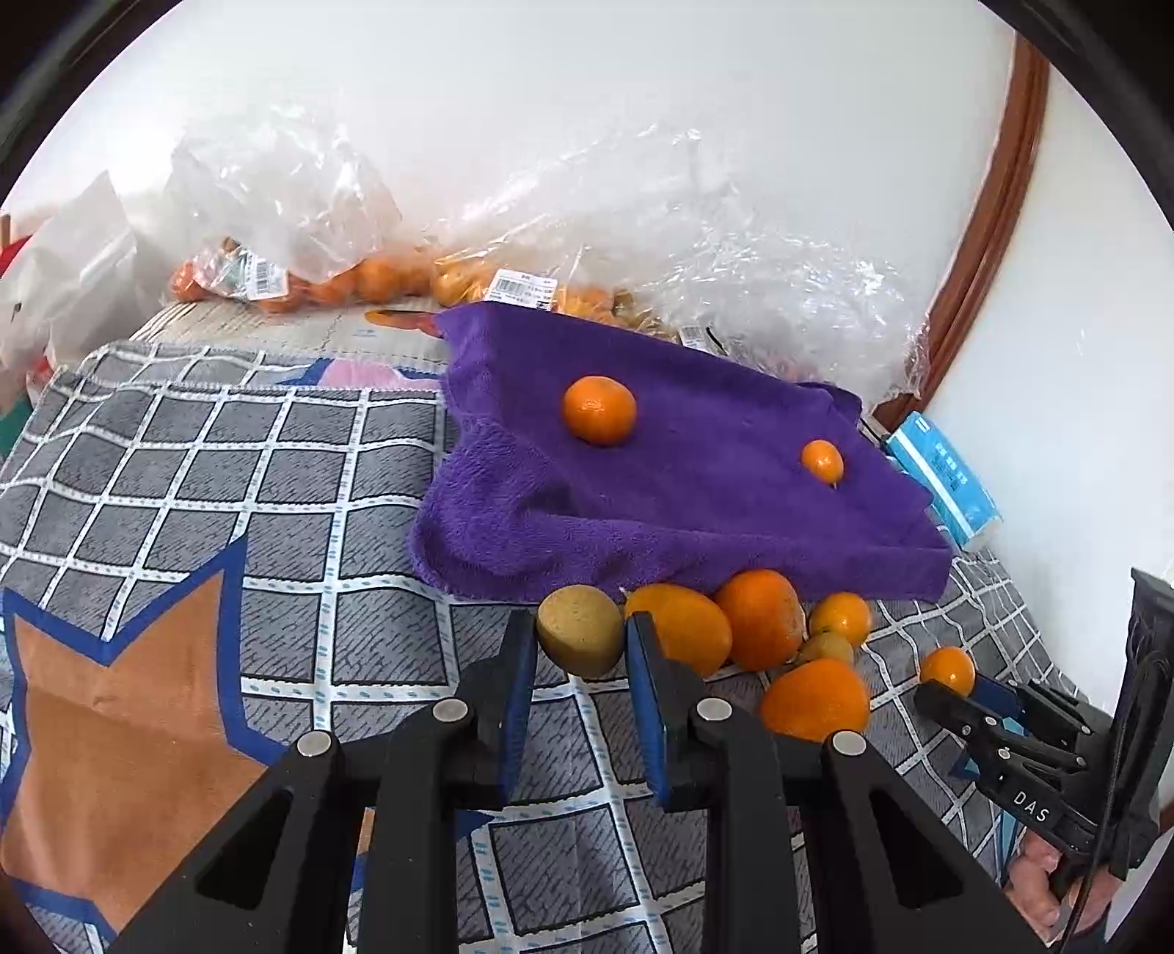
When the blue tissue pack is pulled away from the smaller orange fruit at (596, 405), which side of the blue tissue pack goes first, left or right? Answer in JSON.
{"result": "right"}
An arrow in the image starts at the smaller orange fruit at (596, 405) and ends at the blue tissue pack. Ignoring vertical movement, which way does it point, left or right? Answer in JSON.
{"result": "right"}
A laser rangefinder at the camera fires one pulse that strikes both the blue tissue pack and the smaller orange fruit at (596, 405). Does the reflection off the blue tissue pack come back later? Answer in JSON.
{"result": "yes"}
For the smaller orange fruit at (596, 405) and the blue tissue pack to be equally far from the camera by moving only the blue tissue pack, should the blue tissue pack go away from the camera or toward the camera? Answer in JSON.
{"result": "toward the camera"}
